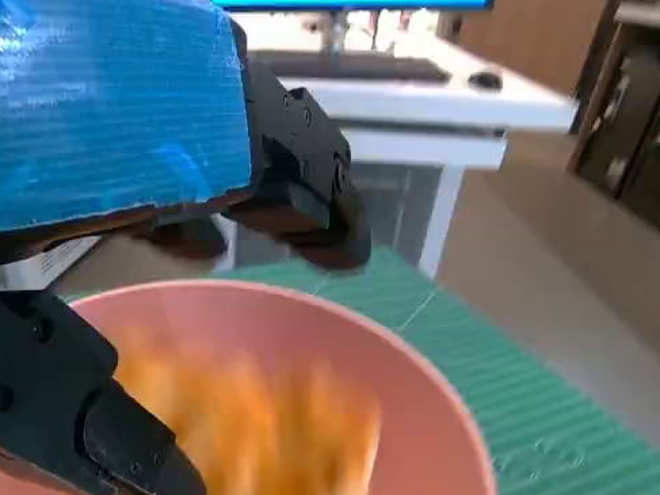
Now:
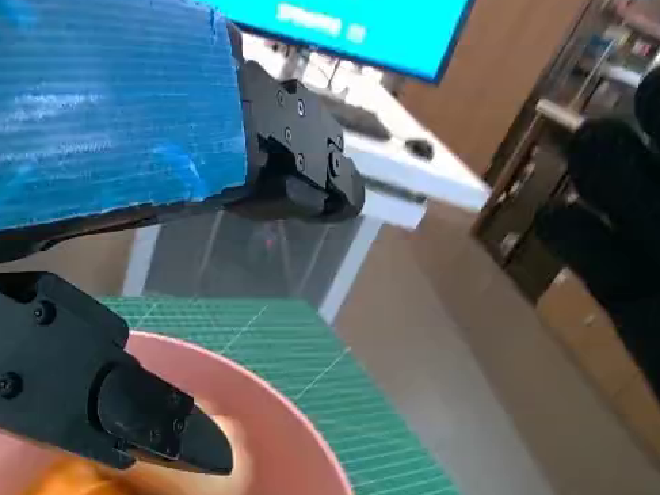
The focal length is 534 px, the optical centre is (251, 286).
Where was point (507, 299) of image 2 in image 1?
[626, 231]
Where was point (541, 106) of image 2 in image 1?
[621, 13]
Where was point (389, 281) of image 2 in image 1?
[486, 239]
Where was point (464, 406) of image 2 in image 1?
[600, 353]
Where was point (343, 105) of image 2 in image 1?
[391, 59]
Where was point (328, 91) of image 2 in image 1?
[373, 51]
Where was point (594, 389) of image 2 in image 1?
out of view
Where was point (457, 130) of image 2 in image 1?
[528, 67]
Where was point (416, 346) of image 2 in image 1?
[531, 300]
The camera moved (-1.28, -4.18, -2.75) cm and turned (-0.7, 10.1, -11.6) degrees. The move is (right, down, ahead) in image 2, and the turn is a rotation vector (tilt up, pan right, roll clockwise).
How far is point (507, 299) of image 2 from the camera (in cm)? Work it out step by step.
In image 1: (626, 231)
Lens distortion: small
With the camera's turn undone = (626, 231) rotated by (0.7, -10.1, 11.6) degrees = (504, 290)
Shift in y = 290 - 299 = -9 px, too small to triangulate
Depth by eye ≈ 273.4 cm
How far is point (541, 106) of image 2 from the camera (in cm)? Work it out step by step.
In image 1: (621, 13)
Lens distortion: small
With the camera's turn undone = (621, 13) rotated by (0.7, -10.1, 11.6) degrees = (539, 97)
Shift in y = 97 - 106 = -9 px, too small to triangulate
Depth by eye ≈ 300.6 cm
